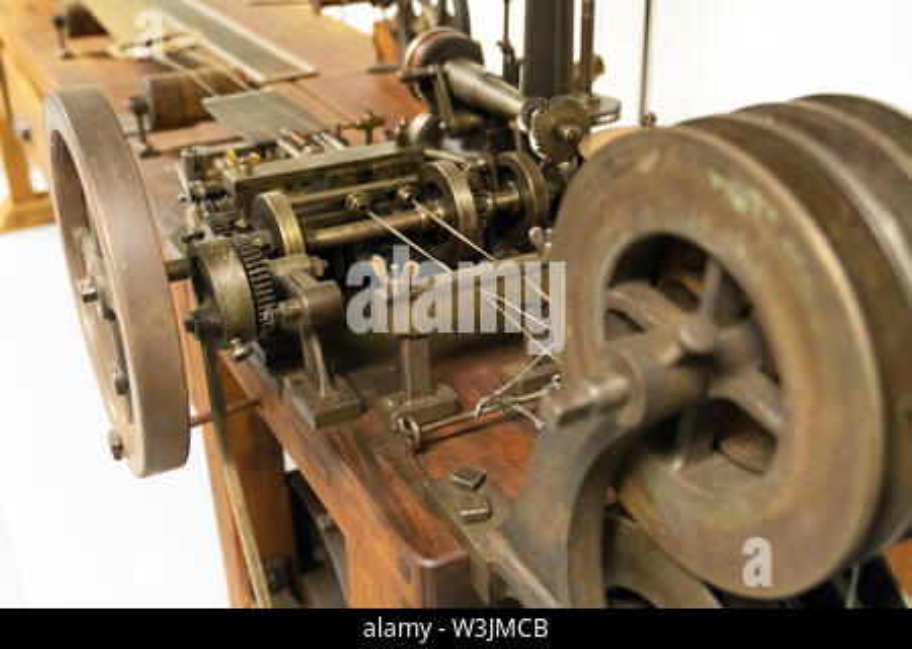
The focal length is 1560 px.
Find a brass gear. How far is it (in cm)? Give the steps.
Position in the image: (256, 276)
Edges: (246, 238), (264, 325)
Apparent size = √((264 - 246)² + (325 - 238)²) = 89 px
Physical size ≈ 5.8 cm
Depth = focal length × physical size / apparent size = 1560 × 5.8 / 89 = 101.7 cm
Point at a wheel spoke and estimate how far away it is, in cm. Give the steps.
Position in the image: (643, 305)
Edges: (609, 293), (681, 317)
Apparent size = √((681 - 609)² + (317 - 293)²) = 76 px
Physical size ≈ 3.8 cm
Depth = focal length × physical size / apparent size = 1560 × 3.8 / 76 = 78.0 cm
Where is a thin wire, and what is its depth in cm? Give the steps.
Position in the image: (448, 268)
Edges: (367, 209), (552, 357)
Apparent size = √((552 - 367)² + (357 - 209)²) = 237 px
Physical size ≈ 16.2 cm
Depth = focal length × physical size / apparent size = 1560 × 16.2 / 237 = 106.6 cm
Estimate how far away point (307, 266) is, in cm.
101.6
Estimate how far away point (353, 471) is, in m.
0.966
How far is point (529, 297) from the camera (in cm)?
102.4
